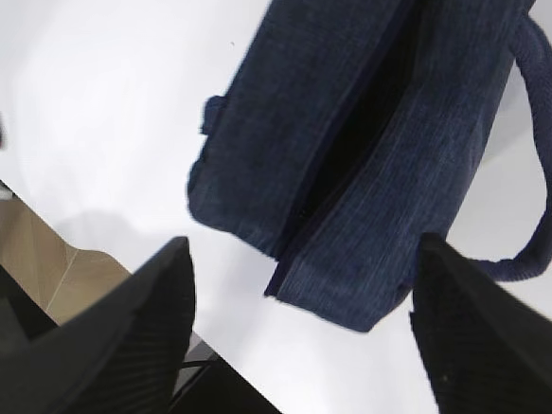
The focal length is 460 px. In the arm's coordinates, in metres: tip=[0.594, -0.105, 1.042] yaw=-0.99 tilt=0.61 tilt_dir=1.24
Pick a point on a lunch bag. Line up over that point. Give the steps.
Lunch bag: at (379, 110)
Going straight down, the gripper lands at: (375, 236)
Offset right in the image ≈ 0.002 m
Offset up in the image ≈ 0.055 m
Image right, in the arm's axes = (cos(yaw), sin(yaw)) = (cos(-0.99), sin(-0.99)) = (0.549, -0.836)
Image up, in the arm's axes = (-sin(yaw), cos(yaw)) = (0.836, 0.549)
Move = offset right × image right + offset up × image up = 0.002 × (0.549, -0.836) + 0.055 × (0.836, 0.549) = (0.047, 0.029) m
New position = tip + move = (0.594, -0.105) + (0.047, 0.029) = (0.641, -0.076) m
Distance to move = √(0.047² + 0.029²) = 0.055 m
Already lined up (within 0.02 m)? 0.055 ≥ 0.02, so no
